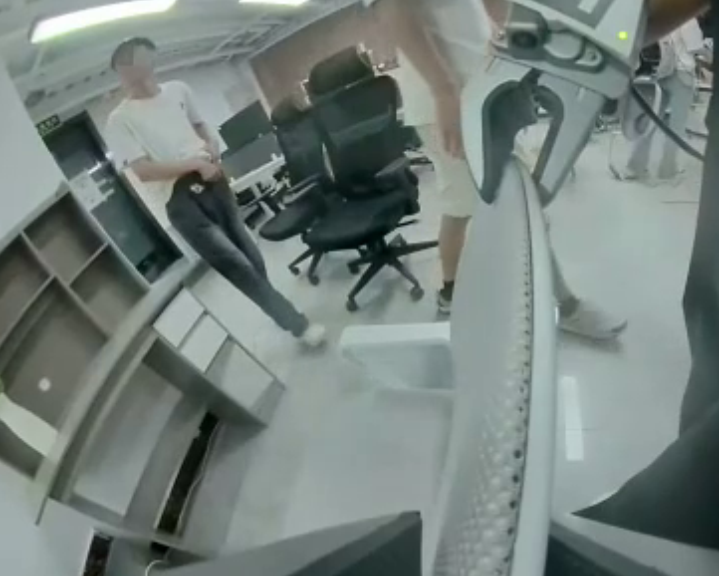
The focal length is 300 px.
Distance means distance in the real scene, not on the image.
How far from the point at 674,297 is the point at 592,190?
1244 millimetres

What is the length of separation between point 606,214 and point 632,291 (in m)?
0.785

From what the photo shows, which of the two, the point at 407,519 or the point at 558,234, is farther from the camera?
the point at 558,234

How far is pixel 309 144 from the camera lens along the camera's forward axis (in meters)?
2.192

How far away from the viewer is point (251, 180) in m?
3.427

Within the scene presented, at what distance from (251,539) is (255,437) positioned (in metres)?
0.479

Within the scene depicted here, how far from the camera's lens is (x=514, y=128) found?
0.234m

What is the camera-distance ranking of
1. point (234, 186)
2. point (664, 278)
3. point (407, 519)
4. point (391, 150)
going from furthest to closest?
1. point (234, 186)
2. point (391, 150)
3. point (664, 278)
4. point (407, 519)

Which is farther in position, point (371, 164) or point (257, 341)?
point (257, 341)

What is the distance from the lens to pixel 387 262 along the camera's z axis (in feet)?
5.811

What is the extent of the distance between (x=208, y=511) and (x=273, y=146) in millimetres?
3018

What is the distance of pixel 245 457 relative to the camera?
4.264 ft

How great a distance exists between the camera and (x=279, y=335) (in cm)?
195.0

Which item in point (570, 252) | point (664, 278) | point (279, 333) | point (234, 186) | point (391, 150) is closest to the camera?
point (664, 278)

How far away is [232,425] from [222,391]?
39.7cm

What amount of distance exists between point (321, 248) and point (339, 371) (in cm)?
61.9

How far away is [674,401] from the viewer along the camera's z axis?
58.6cm

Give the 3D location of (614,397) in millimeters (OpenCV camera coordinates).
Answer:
(846, 336, 718)

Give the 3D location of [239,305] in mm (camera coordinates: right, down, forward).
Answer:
(-997, 120, 2629)

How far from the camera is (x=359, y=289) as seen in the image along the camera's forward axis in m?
1.779

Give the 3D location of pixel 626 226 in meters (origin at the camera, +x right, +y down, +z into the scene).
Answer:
(1.509, -0.483, 1.365)

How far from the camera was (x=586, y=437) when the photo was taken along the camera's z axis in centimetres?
67.6

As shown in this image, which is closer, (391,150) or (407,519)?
(407,519)
